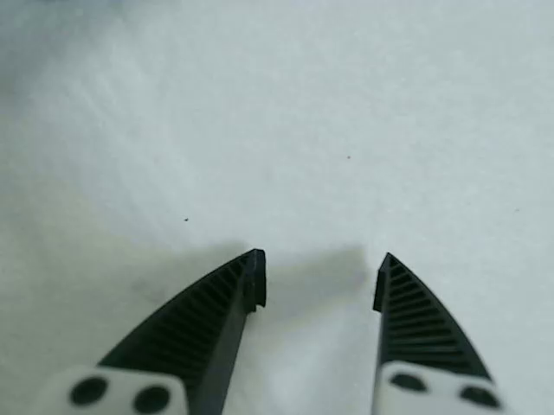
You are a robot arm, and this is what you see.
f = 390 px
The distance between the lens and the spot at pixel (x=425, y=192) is 132 millimeters.
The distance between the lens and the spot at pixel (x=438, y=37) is 129 millimeters.
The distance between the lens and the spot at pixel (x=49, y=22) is 124 millimeters.
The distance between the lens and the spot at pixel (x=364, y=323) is 134 millimeters.
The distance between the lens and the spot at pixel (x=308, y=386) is 135 millimeters.
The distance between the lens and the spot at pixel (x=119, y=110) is 126 millimeters.
